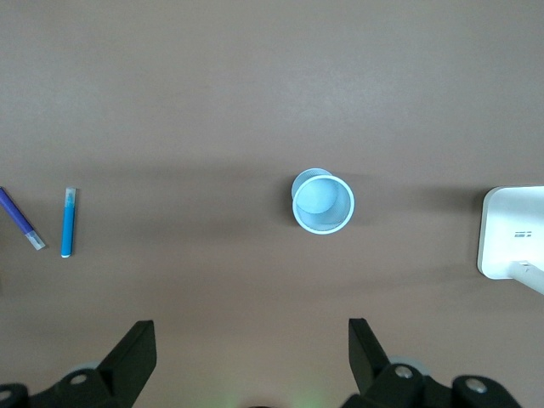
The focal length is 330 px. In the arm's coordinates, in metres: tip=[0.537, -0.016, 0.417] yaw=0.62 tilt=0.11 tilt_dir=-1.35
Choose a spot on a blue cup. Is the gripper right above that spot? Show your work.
Blue cup: at (323, 202)
Going straight down, the gripper lands at: (276, 186)
Error right in the picture: about 0.082 m
Error up in the picture: about -0.029 m
Picture right, in the arm's axes = (cos(yaw), sin(yaw)) = (cos(0.62), sin(0.62)) = (0.814, 0.581)
Picture up, in the arm's axes = (-sin(yaw), cos(yaw)) = (-0.581, 0.814)
Move = error right * picture right + error up * picture up = 0.082 * (0.814, 0.581) + (-0.029) * (-0.581, 0.814) = (0.084, 0.024) m
New position = tip + move = (0.537, -0.016) + (0.084, 0.024) = (0.621, 0.008) m
Length of the move = sqrt(0.084^2 + 0.024^2) = 0.087 m
Lined up (within 0.02 m)? 0.087 >= 0.02, so no
